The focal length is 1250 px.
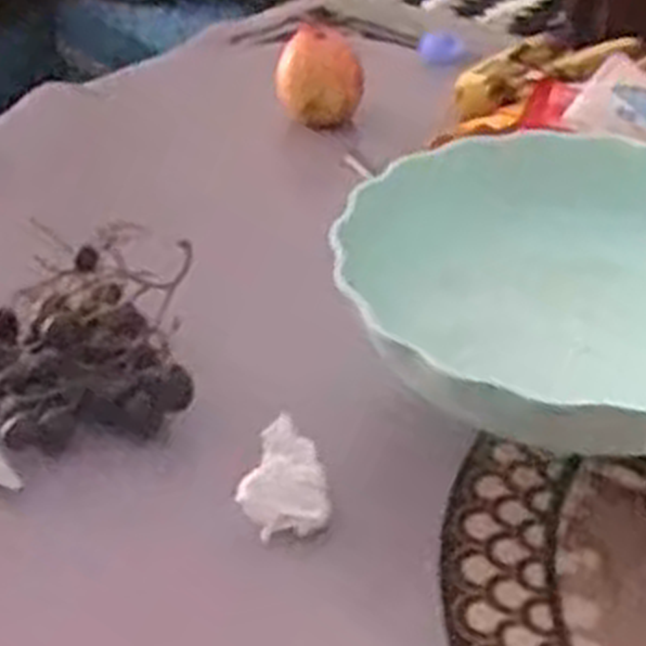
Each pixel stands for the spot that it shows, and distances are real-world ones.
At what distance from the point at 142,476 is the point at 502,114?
14.55 inches

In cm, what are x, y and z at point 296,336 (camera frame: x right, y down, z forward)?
(-1.4, 0.7, 64.1)

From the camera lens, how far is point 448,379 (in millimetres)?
526

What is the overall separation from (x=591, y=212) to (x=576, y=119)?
0.405 ft

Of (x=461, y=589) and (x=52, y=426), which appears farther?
(x=52, y=426)

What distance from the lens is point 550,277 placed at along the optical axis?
2.149 feet

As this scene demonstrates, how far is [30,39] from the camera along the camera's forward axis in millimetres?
1775

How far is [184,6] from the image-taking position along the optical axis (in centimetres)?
155.2

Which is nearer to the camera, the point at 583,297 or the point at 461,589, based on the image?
the point at 461,589

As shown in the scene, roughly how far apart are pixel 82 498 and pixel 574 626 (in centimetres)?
25.7

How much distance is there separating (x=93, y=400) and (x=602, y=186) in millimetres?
285

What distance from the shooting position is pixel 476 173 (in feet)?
2.13

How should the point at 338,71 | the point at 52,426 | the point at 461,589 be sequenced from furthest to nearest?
1. the point at 338,71
2. the point at 52,426
3. the point at 461,589

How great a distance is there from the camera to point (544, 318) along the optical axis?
0.65 metres

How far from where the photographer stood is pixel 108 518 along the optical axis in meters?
0.65

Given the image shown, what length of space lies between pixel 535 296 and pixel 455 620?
199mm

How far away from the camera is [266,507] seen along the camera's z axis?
0.56 m

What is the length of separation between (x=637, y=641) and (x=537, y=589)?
48 millimetres

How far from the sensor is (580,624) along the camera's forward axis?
51.9 cm

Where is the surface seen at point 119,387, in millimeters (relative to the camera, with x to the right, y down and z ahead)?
(-100, 32, 614)

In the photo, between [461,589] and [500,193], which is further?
[500,193]

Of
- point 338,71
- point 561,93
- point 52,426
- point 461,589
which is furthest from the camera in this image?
point 338,71

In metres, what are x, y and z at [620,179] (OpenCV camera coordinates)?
(0.156, -0.075, 0.661)
